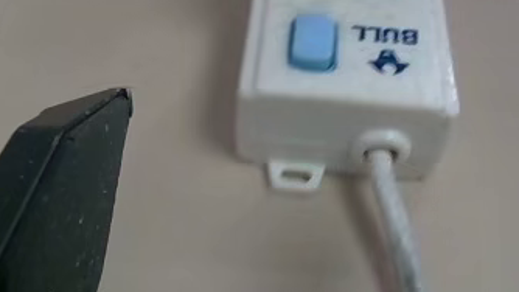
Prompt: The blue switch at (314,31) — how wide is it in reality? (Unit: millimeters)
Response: about 11 millimeters

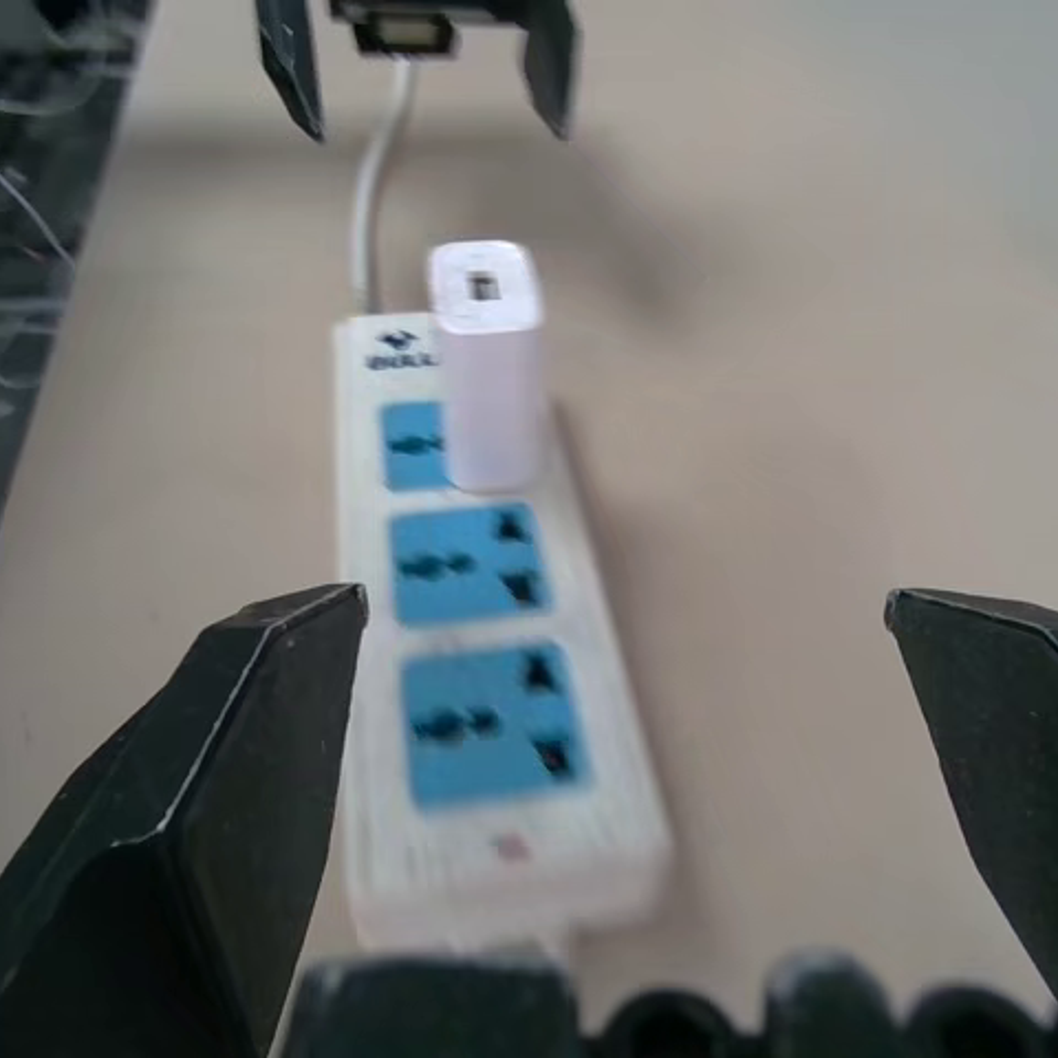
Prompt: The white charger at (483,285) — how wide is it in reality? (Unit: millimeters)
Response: about 22 millimeters

